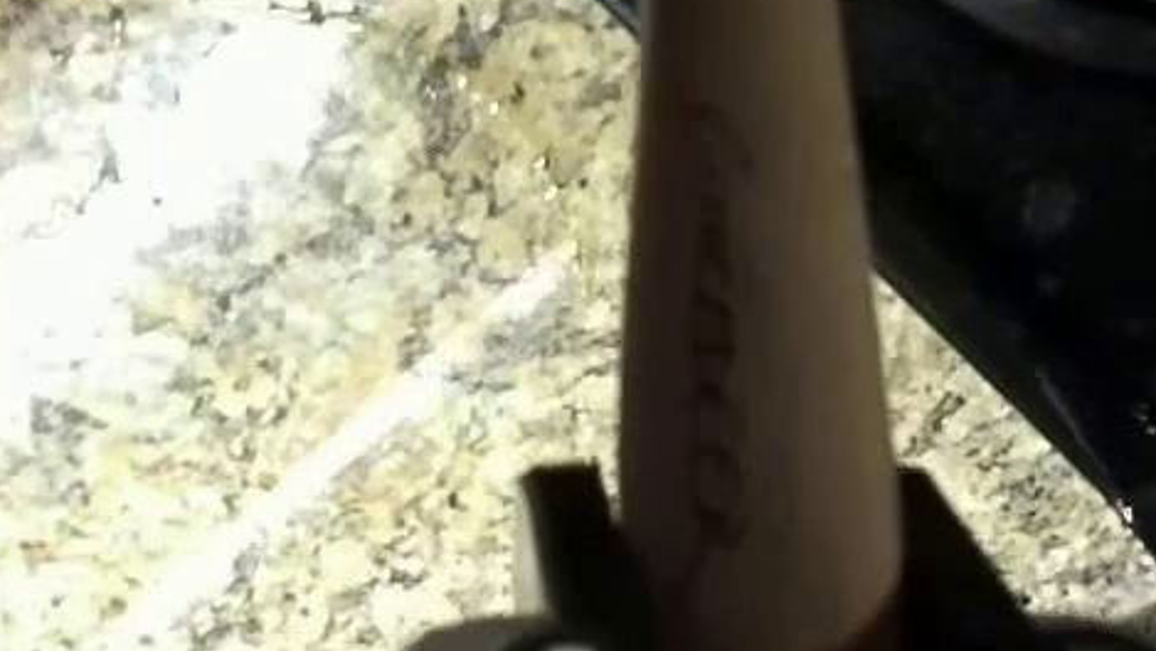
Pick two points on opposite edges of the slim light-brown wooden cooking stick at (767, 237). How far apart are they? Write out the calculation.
Physical span ≈ 2.0 cm
Edge pixels: (629, 237), (868, 237)
Span in the image = 868 - 629 = 239 px
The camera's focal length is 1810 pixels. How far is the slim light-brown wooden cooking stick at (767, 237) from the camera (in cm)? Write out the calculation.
Depth = focal length * physical span / span in the image = 1810 * 2.0 / 239 = 15.1 cm
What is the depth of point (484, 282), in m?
0.491
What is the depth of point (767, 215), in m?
0.150
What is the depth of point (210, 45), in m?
0.441
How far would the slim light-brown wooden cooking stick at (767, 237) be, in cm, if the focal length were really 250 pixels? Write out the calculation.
Depth = focal length * physical span / span in the image = 250 * 2.0 / 239 = 2.1 cm
